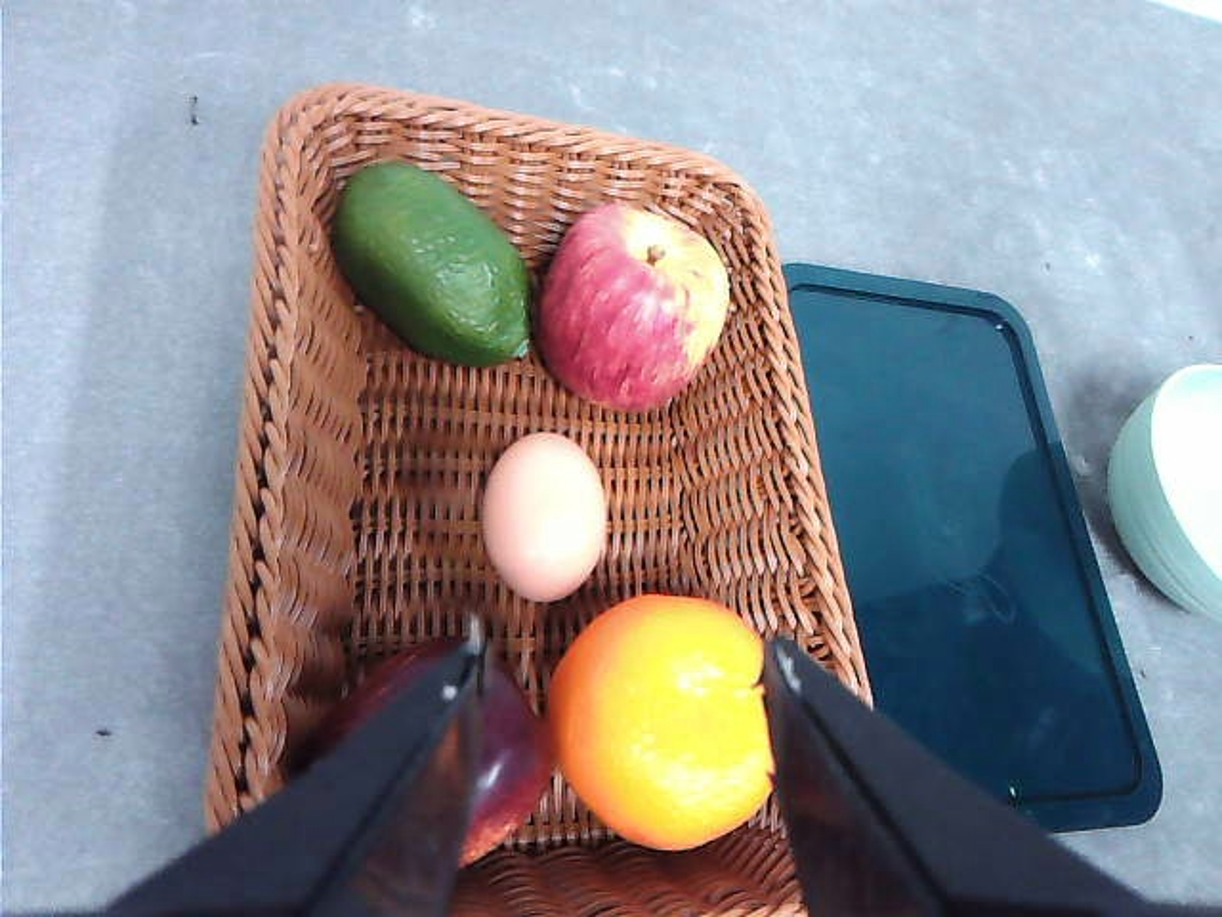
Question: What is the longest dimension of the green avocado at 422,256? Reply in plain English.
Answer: Along its longest axis, the green avocado at 422,256 measures 8.4 cm.

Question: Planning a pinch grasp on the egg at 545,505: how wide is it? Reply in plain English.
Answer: The width of the egg at 545,505 is 4.3 cm.

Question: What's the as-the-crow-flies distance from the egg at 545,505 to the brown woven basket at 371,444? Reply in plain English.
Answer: A straight line from the egg at 545,505 to the brown woven basket at 371,444 would be 7.7 cm long.

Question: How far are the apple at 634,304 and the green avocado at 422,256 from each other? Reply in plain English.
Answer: The real-world distance between the apple at 634,304 and the green avocado at 422,256 is approximately 7.6 cm.

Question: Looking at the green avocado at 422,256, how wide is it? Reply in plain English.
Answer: The breadth of the green avocado at 422,256 is about 5.5 cm.

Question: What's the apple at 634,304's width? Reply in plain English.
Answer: The physical width of the apple at 634,304 comes out to 6.6 cm.

